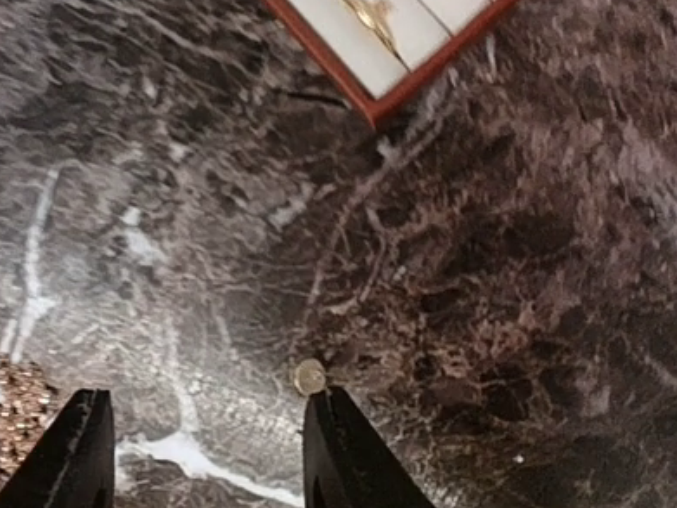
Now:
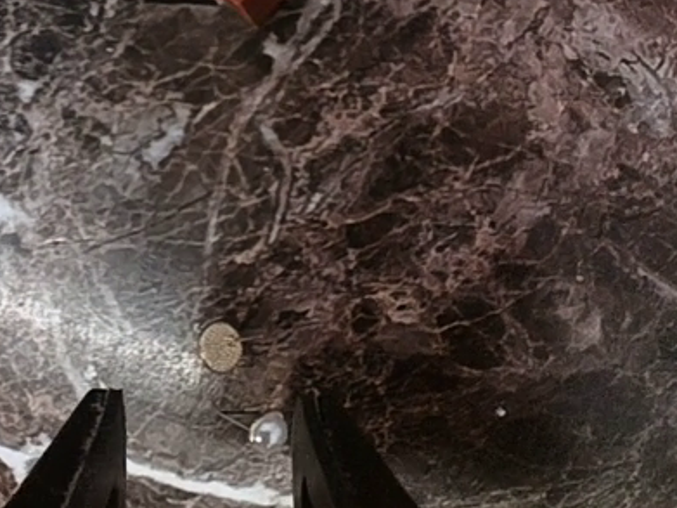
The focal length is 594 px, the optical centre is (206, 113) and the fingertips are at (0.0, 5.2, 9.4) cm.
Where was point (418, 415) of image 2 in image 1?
[453, 452]
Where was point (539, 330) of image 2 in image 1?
[559, 396]
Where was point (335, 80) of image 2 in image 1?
[429, 180]
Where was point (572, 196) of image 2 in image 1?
[600, 293]
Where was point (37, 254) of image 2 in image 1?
[166, 285]
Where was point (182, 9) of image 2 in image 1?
[317, 107]
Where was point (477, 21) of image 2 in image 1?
[545, 146]
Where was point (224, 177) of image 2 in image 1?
[332, 245]
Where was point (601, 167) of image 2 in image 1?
[626, 272]
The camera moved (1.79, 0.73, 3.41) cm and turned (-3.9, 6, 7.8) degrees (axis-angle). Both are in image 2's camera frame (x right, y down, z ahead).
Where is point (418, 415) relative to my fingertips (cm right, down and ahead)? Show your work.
Same point in image 1: (453, 452)
Lens distortion: too large to triangulate
Estimated depth ≈ 11.8 cm
Right of the camera ≈ 4.8 cm
Down from the camera ≈ 6.9 cm
From the fingertips = (right, down, depth) − fingertips = (4.8, 6.9, 11.8) − (0.0, 5.2, 9.4) = (4.8, 1.7, 2.4) cm
Between the fingers? no
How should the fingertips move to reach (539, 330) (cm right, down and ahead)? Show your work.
Same point in image 1: (559, 396)
Lens distortion: too large to triangulate
Estimated depth ≈ 11.3 cm
Right of the camera ≈ 7.5 cm
Down from the camera ≈ 4.8 cm
From the fingertips = (right, down, depth) − fingertips = (7.5, 4.8, 11.3) − (0.0, 5.2, 9.4) = (7.5, -0.4, 1.9) cm
Between the fingers? no
